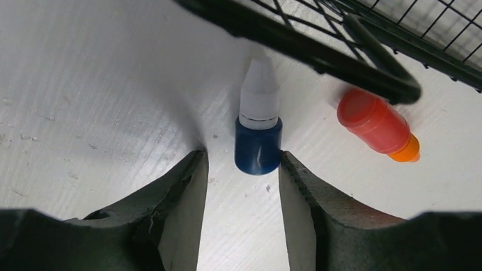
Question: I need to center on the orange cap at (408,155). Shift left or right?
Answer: Right, I think.

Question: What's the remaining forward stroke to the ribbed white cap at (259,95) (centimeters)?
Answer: Approx. 0.6 cm.

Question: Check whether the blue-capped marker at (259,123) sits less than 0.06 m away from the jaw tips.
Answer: yes

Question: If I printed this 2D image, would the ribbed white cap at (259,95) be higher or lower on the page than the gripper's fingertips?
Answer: In the 2D image, the ribbed white cap at (259,95) appears higher than the gripper's fingertips.

